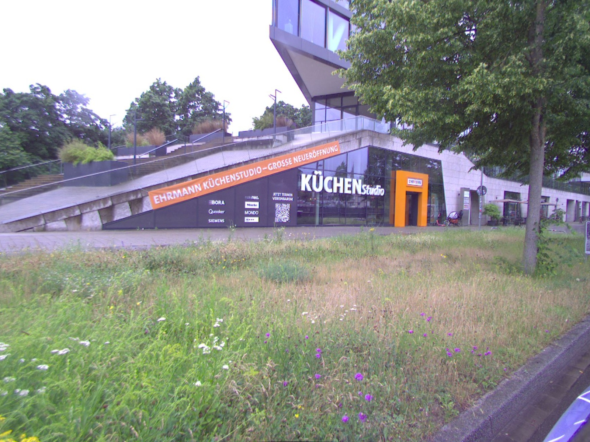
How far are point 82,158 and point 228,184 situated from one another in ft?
25.1

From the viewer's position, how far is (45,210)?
14.3 meters

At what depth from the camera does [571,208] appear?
208 feet

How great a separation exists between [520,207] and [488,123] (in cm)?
4558

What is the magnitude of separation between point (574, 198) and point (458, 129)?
68.2m

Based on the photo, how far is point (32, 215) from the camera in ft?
44.8

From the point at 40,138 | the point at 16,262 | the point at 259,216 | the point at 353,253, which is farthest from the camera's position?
the point at 40,138

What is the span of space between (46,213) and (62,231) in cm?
84

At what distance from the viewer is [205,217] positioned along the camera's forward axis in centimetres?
1778

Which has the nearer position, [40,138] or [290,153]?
[290,153]

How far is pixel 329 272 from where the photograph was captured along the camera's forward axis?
6901 millimetres

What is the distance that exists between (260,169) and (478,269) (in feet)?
44.9

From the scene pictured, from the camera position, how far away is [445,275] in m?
6.46

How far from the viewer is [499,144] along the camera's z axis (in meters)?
8.24

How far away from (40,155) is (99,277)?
37518 millimetres

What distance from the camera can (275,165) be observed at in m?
20.1

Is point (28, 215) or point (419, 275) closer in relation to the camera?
point (419, 275)

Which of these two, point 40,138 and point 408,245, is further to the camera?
point 40,138

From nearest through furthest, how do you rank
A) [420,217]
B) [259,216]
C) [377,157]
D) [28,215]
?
[28,215] → [259,216] → [420,217] → [377,157]

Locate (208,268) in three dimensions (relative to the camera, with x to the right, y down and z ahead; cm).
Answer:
(-161, 85, 682)

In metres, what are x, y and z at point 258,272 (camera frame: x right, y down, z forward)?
(-0.63, 0.84, 6.31)

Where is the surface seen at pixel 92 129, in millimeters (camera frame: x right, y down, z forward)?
(-22549, -9855, 40756)

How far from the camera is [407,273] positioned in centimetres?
672
